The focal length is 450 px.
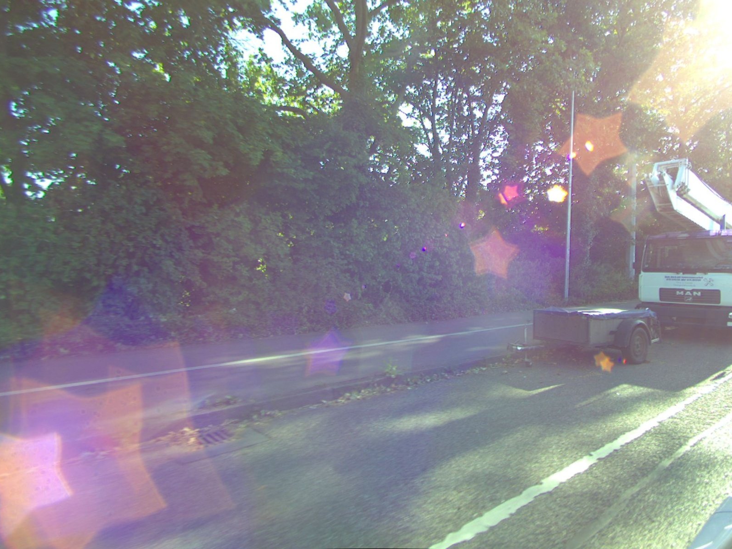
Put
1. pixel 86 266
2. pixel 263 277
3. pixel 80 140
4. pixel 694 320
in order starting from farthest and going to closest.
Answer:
pixel 694 320 > pixel 263 277 > pixel 86 266 > pixel 80 140

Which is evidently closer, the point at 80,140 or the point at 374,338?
the point at 80,140

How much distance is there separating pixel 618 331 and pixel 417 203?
596cm

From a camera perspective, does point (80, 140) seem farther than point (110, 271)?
No

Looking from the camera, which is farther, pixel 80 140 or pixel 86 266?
pixel 86 266

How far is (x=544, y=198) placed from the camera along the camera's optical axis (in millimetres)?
22894

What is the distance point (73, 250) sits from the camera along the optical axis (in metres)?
7.06

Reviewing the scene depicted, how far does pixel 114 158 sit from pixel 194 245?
6.33ft

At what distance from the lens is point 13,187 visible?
7319 millimetres

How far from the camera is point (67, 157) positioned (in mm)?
7584

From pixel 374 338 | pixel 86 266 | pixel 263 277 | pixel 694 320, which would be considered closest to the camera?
pixel 86 266

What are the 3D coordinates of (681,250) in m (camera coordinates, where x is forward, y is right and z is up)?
(11.11, 7.90, 0.58)

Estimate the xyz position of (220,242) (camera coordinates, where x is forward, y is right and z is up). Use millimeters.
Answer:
(8506, -2687, 567)

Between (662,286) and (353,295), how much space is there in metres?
7.18

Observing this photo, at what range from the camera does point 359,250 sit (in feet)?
34.2

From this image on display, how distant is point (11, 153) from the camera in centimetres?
683

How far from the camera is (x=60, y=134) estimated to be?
22.3 feet

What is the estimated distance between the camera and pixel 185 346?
735 centimetres

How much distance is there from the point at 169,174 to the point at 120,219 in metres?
1.06

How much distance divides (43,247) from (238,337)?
342 cm

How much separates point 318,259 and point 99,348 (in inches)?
177

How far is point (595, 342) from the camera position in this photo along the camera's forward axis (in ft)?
23.3

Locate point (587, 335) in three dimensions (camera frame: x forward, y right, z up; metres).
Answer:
(7.12, 3.52, -0.93)
